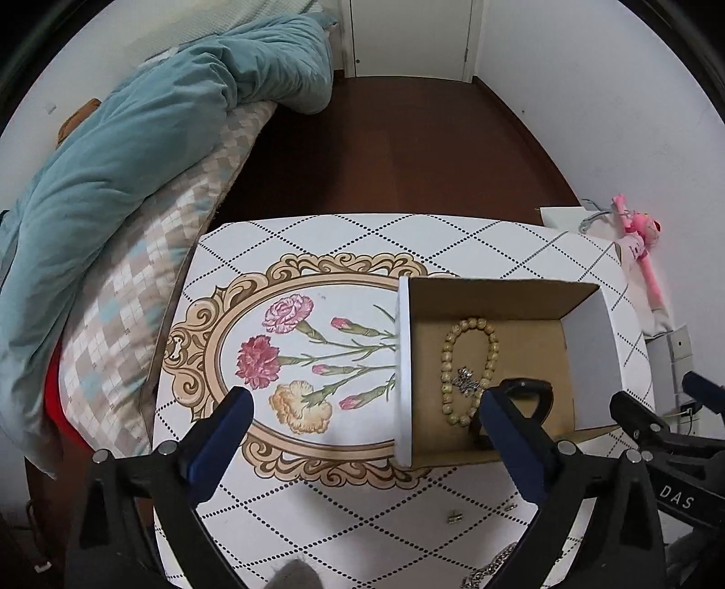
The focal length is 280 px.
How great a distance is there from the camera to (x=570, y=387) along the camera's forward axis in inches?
7.98

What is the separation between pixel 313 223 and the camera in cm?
29.2

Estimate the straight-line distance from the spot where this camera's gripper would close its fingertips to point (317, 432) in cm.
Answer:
10.5

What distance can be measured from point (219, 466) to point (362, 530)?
0.164m

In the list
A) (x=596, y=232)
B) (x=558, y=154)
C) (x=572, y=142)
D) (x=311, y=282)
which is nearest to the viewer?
(x=311, y=282)

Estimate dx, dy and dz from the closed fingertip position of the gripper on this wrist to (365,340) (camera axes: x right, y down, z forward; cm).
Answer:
(0.1, -0.7, 10.5)

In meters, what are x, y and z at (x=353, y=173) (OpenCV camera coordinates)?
(-0.042, -0.505, 0.963)

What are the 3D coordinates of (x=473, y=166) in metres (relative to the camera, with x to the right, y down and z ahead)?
(0.447, -0.578, 0.975)

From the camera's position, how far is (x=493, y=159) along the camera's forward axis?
1.004m

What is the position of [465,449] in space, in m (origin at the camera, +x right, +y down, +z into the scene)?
(0.081, 0.113, 0.192)

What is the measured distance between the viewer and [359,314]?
0.807 feet

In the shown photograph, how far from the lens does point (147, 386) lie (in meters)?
0.246

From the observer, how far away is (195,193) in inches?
12.98

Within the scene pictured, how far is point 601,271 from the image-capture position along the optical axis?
0.256 m

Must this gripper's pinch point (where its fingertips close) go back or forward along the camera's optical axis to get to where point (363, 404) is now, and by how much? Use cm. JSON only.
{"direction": "forward", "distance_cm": 8.3}

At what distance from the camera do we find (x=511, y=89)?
3.420 feet

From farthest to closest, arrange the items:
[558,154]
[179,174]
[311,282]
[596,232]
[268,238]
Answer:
[558,154], [596,232], [179,174], [268,238], [311,282]

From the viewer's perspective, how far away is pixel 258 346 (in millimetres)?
237

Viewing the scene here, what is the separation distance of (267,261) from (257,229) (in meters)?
0.049

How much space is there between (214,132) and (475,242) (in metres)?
0.437

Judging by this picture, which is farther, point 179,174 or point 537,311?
point 179,174

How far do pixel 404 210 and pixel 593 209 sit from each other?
2.379 ft

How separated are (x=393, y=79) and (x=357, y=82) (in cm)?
25.0

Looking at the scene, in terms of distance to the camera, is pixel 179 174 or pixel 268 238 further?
pixel 179 174

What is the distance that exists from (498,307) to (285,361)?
0.186 metres

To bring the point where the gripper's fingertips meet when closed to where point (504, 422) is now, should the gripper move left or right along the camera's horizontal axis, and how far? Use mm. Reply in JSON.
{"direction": "right", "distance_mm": 50}

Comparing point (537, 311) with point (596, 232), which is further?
point (596, 232)
